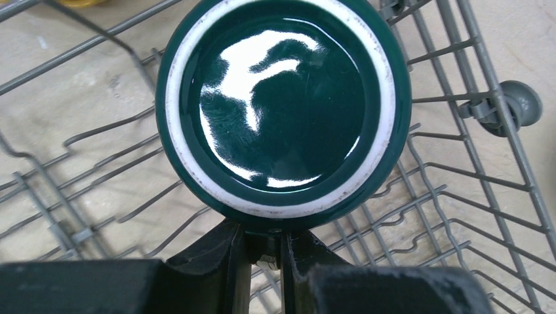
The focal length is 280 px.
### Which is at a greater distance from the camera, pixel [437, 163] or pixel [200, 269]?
pixel [437, 163]

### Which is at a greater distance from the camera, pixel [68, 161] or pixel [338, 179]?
pixel [68, 161]

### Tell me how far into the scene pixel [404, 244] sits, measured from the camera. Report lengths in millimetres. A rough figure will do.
251

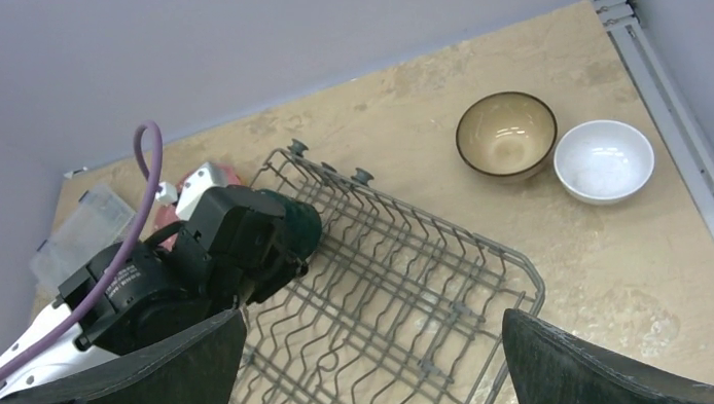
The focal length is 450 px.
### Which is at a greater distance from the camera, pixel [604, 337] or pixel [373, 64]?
pixel [373, 64]

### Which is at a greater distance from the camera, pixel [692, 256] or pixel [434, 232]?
pixel [434, 232]

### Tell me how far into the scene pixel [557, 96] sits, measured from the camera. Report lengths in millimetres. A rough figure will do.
647

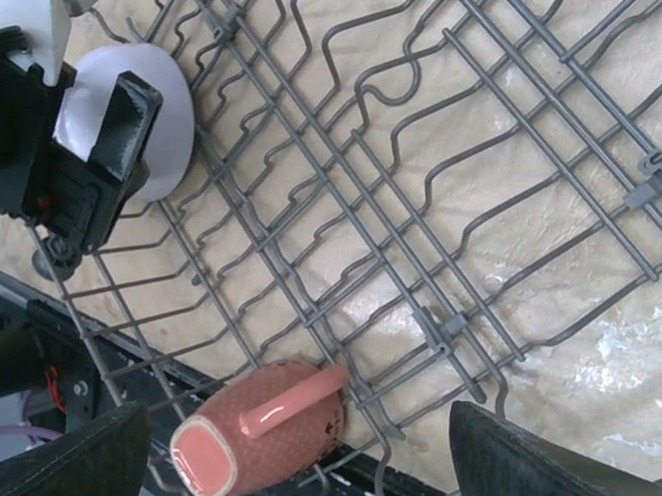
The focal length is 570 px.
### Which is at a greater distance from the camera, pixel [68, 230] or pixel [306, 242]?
pixel [306, 242]

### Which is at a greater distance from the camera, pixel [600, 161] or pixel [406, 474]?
pixel [406, 474]

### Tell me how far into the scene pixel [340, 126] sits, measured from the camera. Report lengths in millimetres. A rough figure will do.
327

